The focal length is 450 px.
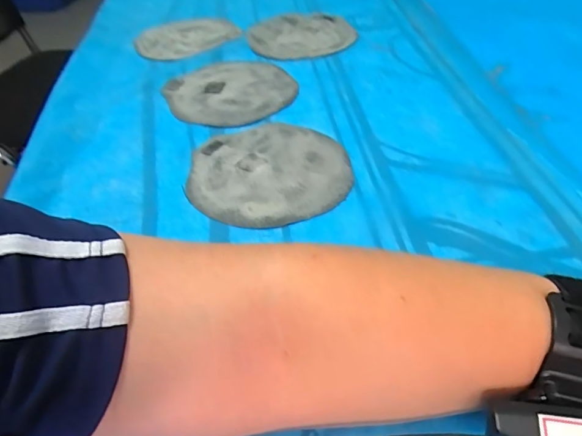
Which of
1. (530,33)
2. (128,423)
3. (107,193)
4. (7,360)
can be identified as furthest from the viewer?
(530,33)

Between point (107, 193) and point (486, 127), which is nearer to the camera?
point (107, 193)

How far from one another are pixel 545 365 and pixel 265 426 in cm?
14.2

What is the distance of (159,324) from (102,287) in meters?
0.033

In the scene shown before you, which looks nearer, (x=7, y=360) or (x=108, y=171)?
(x=7, y=360)

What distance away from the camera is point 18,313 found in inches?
7.78

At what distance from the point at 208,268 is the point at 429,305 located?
0.379ft

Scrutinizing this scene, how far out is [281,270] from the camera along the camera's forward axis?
0.236m

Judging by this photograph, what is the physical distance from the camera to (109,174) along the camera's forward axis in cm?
42.9

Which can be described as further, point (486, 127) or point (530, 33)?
point (530, 33)

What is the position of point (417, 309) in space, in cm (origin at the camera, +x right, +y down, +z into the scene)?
(6.2, 4.5, 22.2)

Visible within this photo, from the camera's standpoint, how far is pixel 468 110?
496mm

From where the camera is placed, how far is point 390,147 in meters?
0.448

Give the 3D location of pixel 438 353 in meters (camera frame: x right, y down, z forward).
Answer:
(0.072, 0.066, 0.221)

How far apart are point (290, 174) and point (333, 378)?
230 mm

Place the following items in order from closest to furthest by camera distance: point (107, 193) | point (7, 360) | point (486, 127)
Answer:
1. point (7, 360)
2. point (107, 193)
3. point (486, 127)

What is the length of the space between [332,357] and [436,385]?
0.174 feet

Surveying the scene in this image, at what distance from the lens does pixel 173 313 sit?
221mm

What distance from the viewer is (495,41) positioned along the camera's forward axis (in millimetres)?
643

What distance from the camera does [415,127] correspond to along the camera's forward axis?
47.7 cm

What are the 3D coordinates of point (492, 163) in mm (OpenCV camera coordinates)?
(185, -50, 413)

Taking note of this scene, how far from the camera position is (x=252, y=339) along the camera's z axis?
22.2 centimetres

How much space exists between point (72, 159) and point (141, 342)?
11.76 inches
